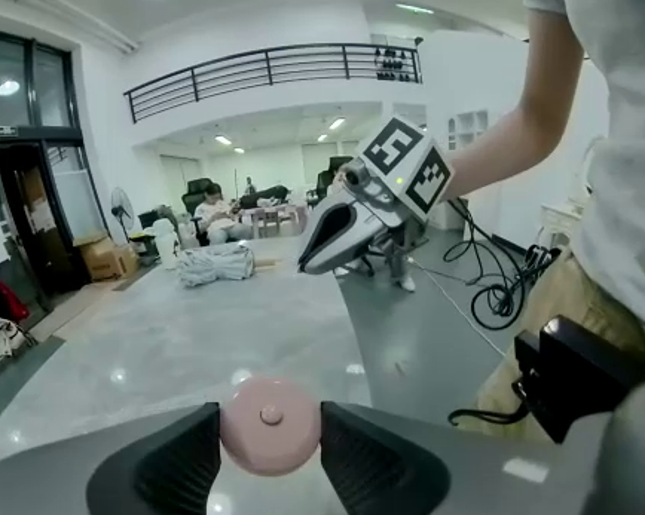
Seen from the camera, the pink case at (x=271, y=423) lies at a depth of 3.0 inches.
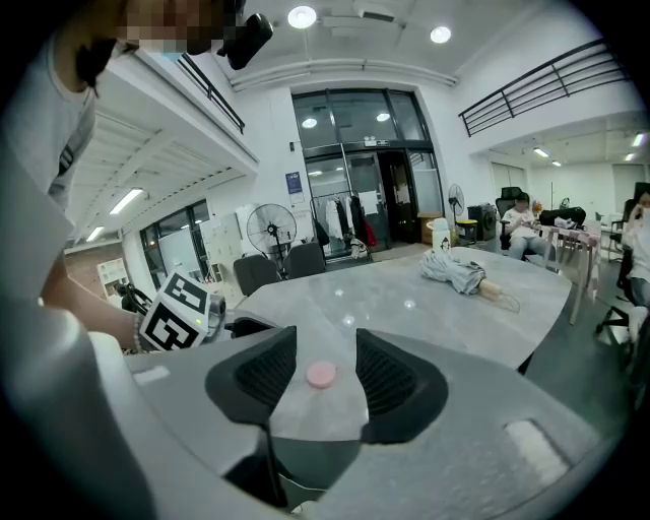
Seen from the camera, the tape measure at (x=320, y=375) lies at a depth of 9.0 inches.
